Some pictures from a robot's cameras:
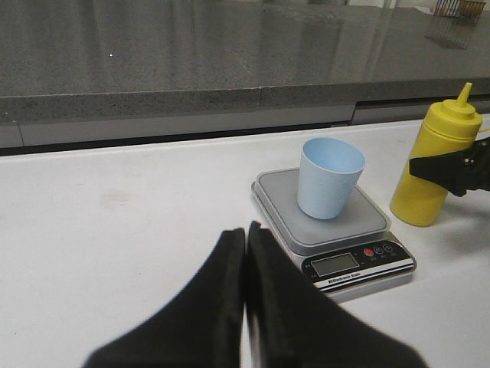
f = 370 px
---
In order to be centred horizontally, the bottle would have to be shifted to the left.
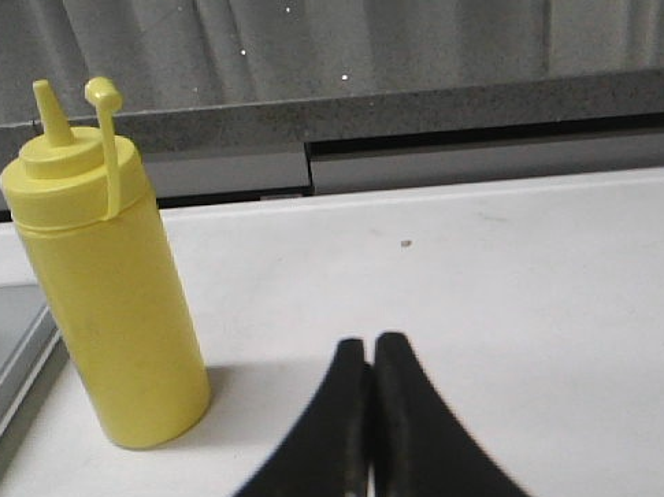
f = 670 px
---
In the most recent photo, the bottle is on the left.
